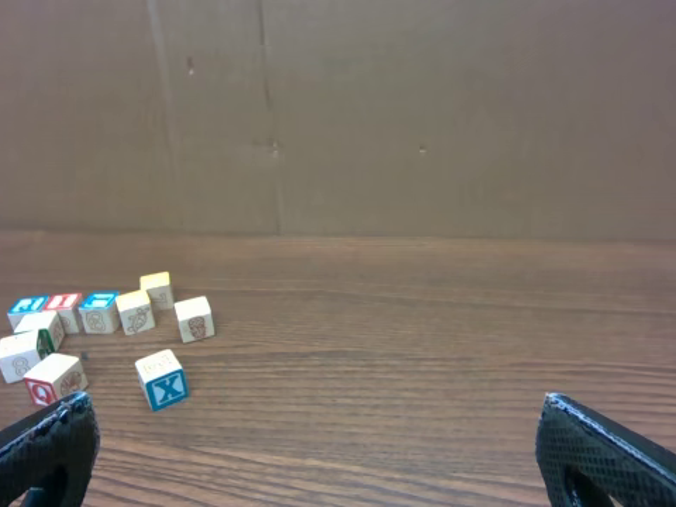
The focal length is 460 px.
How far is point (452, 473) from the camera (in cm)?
29.2
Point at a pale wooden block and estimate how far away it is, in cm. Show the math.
Position in the image: (195, 311)
Endpoints: (190, 300), (199, 338)
Size in pixels = √((199 − 190)² + (338 − 300)²) = 39 px
True size ≈ 3.7 cm
Distance from the camera = focal length × true size / size in pixels = 460 × 3.7 / 39 = 43.6 cm
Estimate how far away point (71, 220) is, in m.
0.72
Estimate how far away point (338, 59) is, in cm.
55.2
